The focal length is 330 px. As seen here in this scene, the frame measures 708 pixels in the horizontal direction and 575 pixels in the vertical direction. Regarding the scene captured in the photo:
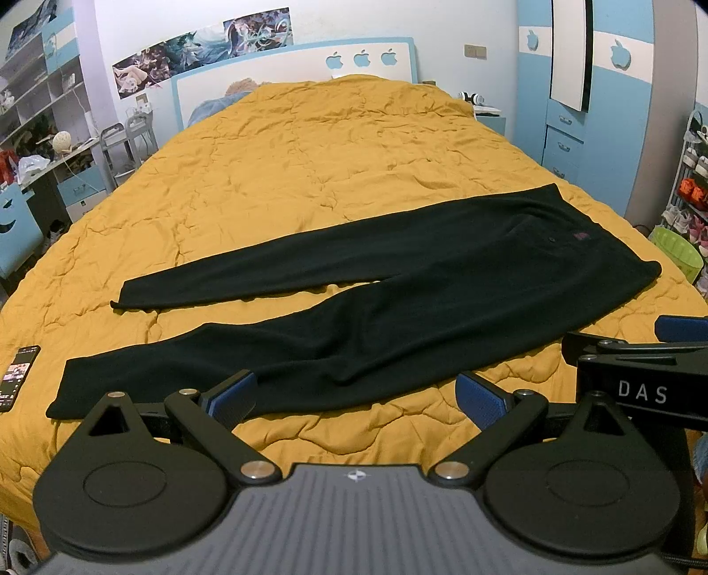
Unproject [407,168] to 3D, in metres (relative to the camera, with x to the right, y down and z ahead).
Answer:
(0.125, -0.319, 0.766)

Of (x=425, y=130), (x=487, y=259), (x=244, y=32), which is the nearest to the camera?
(x=487, y=259)

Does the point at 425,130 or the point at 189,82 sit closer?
the point at 425,130

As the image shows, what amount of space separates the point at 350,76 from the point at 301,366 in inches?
68.52

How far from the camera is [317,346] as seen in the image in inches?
14.31

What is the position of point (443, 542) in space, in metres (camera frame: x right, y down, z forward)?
(0.015, 0.041, 0.044)

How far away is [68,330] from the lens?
444 mm

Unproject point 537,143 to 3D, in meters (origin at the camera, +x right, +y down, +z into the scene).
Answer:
(1.212, -1.040, 1.824)

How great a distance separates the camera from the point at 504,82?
1807mm

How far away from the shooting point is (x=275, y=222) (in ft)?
2.101

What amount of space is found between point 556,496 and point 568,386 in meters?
0.312

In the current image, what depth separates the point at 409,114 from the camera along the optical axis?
1.287 metres

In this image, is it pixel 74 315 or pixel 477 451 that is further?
pixel 74 315

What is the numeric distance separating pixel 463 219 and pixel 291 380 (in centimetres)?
41.7

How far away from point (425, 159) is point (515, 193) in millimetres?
290

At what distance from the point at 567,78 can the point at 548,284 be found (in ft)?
5.727

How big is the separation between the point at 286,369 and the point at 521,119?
2414mm

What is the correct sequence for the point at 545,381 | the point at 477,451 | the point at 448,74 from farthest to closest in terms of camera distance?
the point at 448,74
the point at 545,381
the point at 477,451

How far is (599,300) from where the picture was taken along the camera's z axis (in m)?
0.354

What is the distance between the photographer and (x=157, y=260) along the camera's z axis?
58.9 centimetres

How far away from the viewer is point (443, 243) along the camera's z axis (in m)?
0.511

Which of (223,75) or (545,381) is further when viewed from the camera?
(223,75)

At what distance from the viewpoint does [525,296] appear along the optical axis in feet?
1.262
